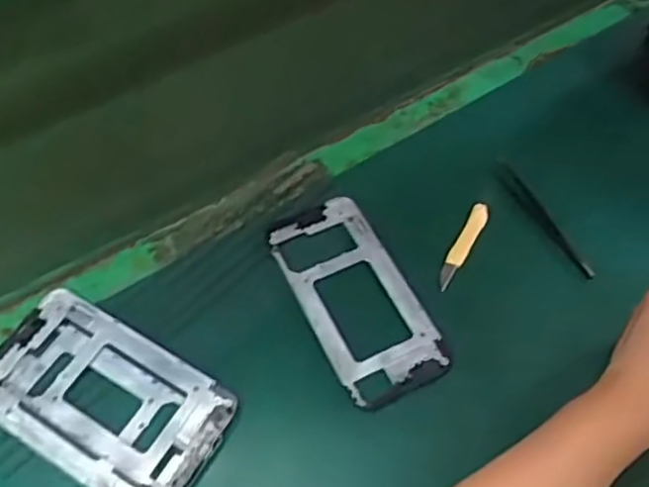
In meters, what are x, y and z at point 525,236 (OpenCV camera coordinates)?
(0.151, -0.006, 0.512)

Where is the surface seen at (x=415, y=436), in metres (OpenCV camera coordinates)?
(0.057, 0.121, 0.429)

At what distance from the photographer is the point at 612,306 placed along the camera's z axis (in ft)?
1.588

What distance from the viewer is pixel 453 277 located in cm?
49.7

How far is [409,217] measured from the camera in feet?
1.732

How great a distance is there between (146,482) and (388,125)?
0.340 m

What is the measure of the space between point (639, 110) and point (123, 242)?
0.457m

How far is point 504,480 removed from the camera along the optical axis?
37.9 centimetres

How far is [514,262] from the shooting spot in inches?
19.79

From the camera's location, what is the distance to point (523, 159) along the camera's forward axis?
0.561m

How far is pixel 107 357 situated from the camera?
0.456 m

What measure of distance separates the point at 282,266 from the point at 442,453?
17.1cm

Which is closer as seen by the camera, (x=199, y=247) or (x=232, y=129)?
(x=199, y=247)

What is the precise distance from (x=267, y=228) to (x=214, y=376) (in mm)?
127

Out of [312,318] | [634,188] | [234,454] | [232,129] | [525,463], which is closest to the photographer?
[525,463]

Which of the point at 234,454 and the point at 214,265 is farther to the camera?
the point at 214,265

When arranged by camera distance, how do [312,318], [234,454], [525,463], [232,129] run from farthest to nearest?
[232,129]
[312,318]
[234,454]
[525,463]

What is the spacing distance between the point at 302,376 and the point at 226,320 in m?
0.067

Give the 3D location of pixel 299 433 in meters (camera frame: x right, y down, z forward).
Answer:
(-0.016, 0.120, 0.433)

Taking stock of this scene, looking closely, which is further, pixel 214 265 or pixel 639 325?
pixel 214 265

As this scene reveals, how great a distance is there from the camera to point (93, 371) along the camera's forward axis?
0.452 m

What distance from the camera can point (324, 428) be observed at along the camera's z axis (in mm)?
435

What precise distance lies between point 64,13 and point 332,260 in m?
0.389
